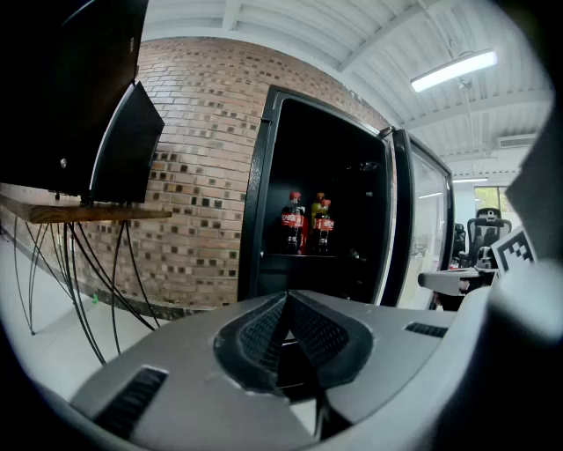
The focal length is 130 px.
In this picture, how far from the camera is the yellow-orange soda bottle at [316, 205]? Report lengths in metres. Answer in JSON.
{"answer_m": 0.506}
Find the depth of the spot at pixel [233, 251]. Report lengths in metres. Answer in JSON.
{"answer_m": 0.803}
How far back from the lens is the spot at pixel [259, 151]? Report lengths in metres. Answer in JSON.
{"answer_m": 0.215}
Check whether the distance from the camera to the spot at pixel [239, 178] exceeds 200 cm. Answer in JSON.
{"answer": false}
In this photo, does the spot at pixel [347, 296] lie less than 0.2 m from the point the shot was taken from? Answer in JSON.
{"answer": false}
